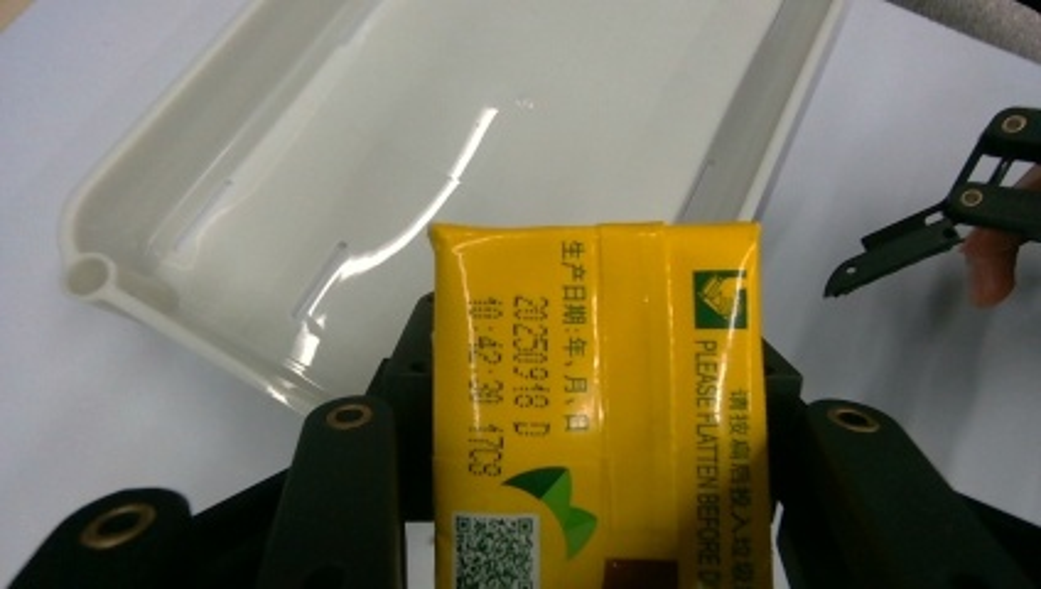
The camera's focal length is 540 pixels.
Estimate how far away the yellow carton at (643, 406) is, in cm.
7.1
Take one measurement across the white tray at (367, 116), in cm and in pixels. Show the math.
True size ≈ 24.1 cm
Edge pixels: (67, 206), (757, 206)
Apparent size = 757 - 67 = 690 px
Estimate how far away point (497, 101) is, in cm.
24.7
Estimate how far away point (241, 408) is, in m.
0.20
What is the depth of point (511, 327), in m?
0.07
